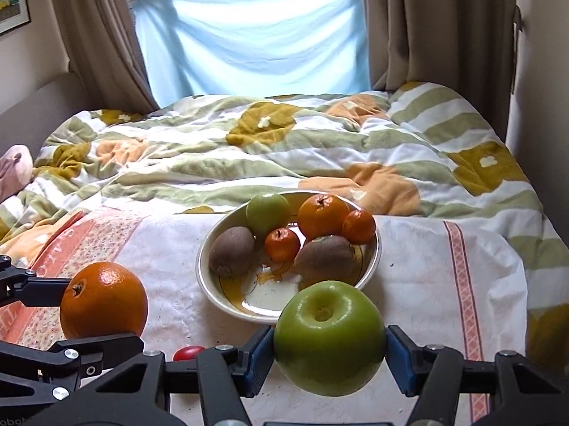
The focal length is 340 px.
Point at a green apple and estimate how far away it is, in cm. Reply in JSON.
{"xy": [331, 338], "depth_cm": 11.7}
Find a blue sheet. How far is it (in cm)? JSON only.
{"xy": [263, 37], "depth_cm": 130.1}
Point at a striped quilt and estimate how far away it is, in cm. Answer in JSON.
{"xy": [415, 150], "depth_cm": 82.1}
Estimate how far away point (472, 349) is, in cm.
28.0
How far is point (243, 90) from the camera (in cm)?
147.1
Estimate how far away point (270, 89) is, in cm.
146.0
